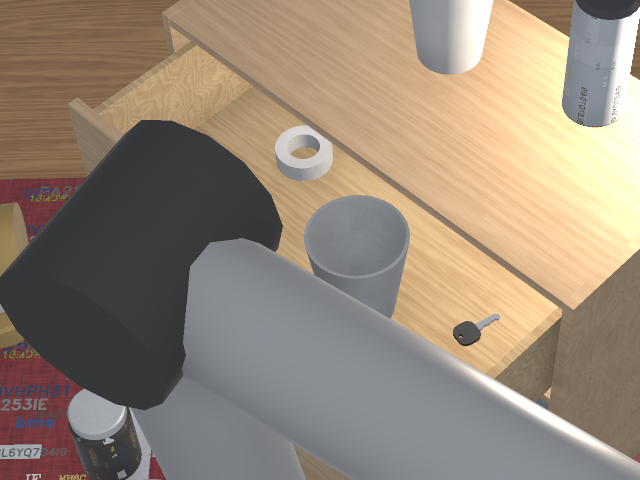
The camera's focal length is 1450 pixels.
how far away is the cup located at (359,248) from the camera in this shot
In feet, please. Tell me briefly.
About 4.3 feet.
how far away is point (80,429) from the camera in this shot
In feet, please. Tell me briefly.
About 4.8 feet.
how far away is the key located at (472,330) from the camera in this shot
In feet, please. Tell me briefly.
About 4.2 feet.
how far away is the jar located at (104,437) from the camera in this shot
In feet, please. Tell me briefly.
About 4.8 feet.
how far away is point (18,221) from the camera in this shot
In feet, please. Tell me briefly.
About 5.3 feet.
how far away is point (122,94) from the camera in this shot
In feet, please. Tell me briefly.
About 4.4 feet.
Can you tell how far point (345,369) is from the camera, in feet? Tell me briefly.
About 2.3 feet from the camera.
